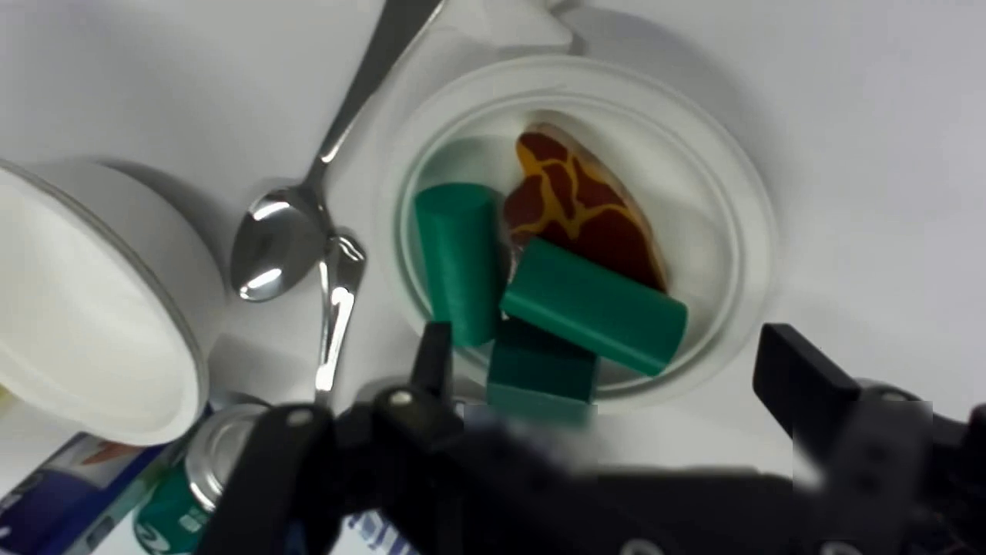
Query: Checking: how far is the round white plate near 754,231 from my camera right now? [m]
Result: It's roughly 0.201 m from the lens.
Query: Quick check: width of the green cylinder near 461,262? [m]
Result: About 0.032 m, judging by the image.
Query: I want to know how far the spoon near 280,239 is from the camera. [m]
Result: I'd say 0.250 m.
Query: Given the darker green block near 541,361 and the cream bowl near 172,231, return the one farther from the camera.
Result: I think the cream bowl.
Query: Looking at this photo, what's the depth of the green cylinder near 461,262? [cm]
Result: The green cylinder near 461,262 sits about 21.3 cm away.
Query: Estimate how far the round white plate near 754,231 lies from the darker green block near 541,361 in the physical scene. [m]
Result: About 0.092 m apart.
